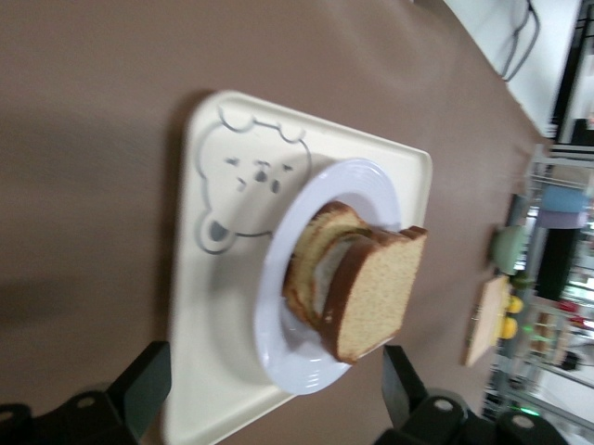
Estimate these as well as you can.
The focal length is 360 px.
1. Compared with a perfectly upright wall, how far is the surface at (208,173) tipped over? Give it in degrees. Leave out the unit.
89
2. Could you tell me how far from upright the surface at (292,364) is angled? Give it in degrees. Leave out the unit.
77
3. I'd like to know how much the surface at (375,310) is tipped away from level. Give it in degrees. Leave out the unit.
6
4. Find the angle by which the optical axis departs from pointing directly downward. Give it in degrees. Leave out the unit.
50
